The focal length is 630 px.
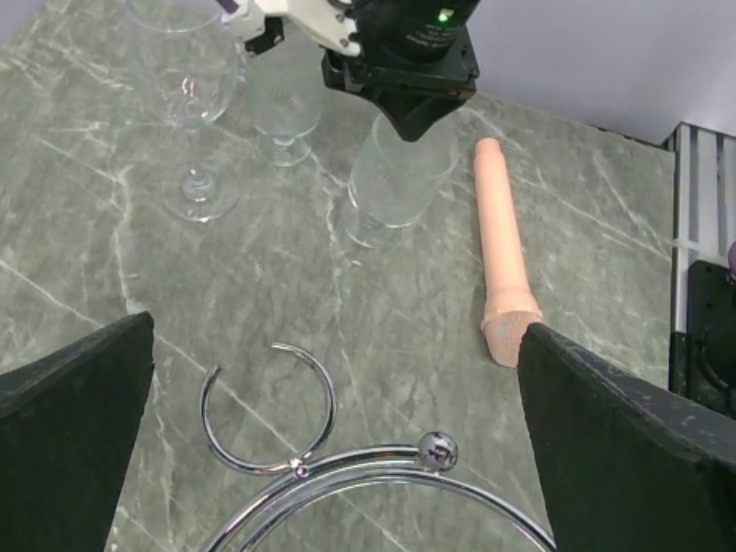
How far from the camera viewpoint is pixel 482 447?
47.4cm

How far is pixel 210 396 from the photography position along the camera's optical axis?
467 mm

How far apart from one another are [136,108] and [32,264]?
193 mm

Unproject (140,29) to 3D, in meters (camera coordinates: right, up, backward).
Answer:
(-0.149, 0.161, -0.402)

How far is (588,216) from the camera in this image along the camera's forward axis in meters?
0.607

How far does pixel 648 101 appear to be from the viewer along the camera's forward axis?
2.240 ft

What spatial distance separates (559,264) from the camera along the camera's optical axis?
0.572 metres

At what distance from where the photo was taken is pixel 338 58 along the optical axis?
0.380 metres

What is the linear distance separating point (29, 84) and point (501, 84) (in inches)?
19.65

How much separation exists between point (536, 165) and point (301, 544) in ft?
1.377

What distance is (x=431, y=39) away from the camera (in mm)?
363

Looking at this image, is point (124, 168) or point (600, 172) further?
point (600, 172)

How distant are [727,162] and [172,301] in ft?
1.926

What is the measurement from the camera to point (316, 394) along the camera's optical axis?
0.479 metres

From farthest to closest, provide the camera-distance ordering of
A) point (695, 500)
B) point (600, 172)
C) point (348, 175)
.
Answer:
point (600, 172) → point (348, 175) → point (695, 500)

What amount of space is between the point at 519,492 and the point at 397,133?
27.7 cm

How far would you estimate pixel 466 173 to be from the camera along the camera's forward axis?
616 millimetres

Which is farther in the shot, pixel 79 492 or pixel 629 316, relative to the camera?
pixel 629 316

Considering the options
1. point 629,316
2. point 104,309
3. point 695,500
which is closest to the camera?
point 695,500

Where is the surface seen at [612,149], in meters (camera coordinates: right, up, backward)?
(0.258, 0.134, -0.660)

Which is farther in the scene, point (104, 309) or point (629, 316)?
point (629, 316)

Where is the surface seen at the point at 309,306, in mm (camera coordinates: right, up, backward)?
(-48, -25, -518)

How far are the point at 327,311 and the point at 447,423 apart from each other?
13.0 cm
